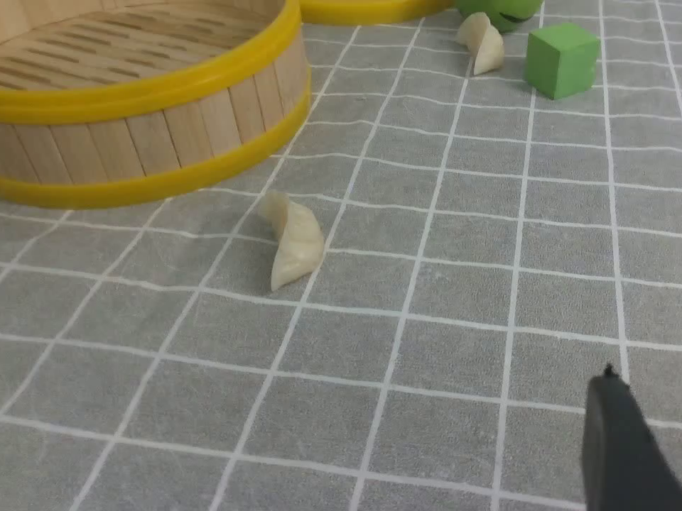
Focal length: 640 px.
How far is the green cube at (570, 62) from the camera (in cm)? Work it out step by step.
True span ≈ 4.8 cm
Endpoints: (526, 57), (596, 65)
Span in pixels = √((596 − 526)² + (65 − 57)²) = 70 px
Distance = focal length × true span / span in pixels = 640 × 4.8 / 70 = 43.9 cm
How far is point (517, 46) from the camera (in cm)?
50.8
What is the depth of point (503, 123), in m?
0.423
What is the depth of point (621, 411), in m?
0.096
